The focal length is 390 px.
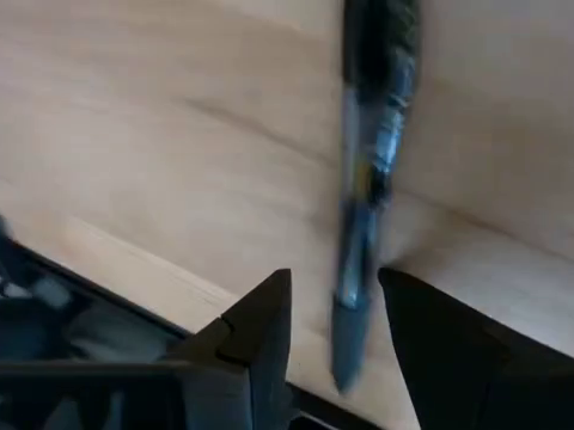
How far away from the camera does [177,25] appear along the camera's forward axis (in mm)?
90

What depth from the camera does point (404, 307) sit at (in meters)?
0.09

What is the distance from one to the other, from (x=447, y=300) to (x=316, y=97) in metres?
0.05

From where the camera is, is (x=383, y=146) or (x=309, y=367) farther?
(x=309, y=367)

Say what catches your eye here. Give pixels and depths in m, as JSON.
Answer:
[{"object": "pen", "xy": [370, 204], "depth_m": 0.090}]

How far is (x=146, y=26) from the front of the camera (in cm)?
9.3

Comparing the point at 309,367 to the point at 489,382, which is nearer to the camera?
the point at 489,382

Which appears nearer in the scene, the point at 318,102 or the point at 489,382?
the point at 489,382

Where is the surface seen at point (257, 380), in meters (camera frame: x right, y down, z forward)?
(-0.005, 0.027, 0.062)

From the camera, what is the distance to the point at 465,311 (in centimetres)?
7.5

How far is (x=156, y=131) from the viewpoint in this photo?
0.11 meters

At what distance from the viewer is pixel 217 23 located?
86mm

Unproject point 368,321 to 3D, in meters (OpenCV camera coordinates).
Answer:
(0.025, 0.033, 0.116)

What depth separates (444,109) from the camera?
7.2cm

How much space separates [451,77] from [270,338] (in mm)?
58

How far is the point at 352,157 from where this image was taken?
0.279ft

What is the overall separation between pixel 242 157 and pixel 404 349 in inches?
2.49
